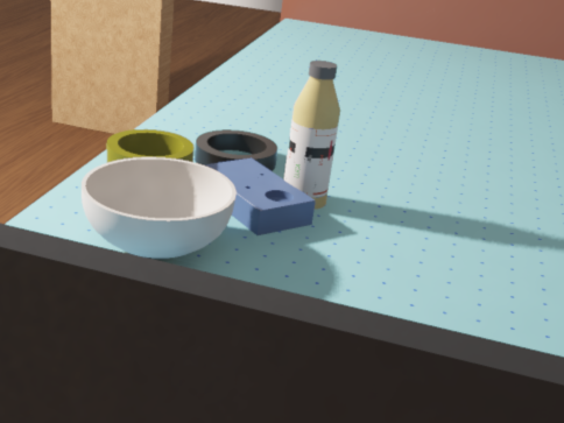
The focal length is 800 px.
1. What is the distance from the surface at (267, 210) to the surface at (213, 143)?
About 23.3 cm.
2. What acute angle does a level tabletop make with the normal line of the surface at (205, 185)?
About 11°.
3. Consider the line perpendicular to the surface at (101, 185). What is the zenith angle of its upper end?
About 78°.
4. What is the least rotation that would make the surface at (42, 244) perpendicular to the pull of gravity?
About 0°.
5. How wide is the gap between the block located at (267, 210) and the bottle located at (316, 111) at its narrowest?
About 0.5 cm.
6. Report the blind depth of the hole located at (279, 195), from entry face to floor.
About 0.9 cm.
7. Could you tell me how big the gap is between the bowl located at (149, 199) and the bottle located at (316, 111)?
About 11.1 cm.
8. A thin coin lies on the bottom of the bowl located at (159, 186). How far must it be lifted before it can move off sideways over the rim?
About 6.0 cm.
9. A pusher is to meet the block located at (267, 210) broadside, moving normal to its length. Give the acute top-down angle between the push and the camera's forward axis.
About 55°.
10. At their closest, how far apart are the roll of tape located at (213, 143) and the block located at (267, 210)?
About 0.9 cm.
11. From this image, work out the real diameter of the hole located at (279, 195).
About 3.2 cm.
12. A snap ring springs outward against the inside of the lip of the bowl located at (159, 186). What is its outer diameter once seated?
About 14.2 cm.
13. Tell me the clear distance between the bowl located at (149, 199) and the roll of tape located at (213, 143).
About 13.0 cm.
